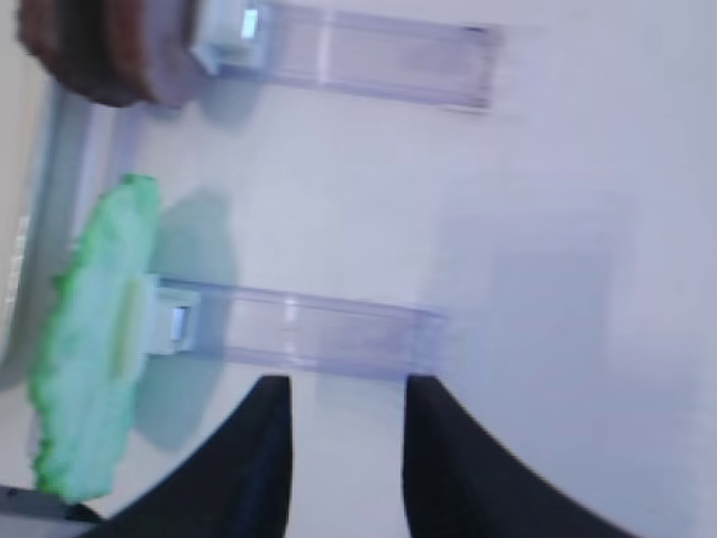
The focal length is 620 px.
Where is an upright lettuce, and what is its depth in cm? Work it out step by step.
Pixel: (95, 339)
Endpoints: (59, 497), (130, 175)
Apparent size = sqrt((130 - 59)**2 + (497 - 175)**2) = 330 px
Physical size ~ 11.0 cm
Distance from the camera = focal length * physical size / apparent size = 620 * 11.0 / 330 = 20.7 cm
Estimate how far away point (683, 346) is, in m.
0.282
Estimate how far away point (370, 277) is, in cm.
28.4
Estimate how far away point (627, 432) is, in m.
0.284
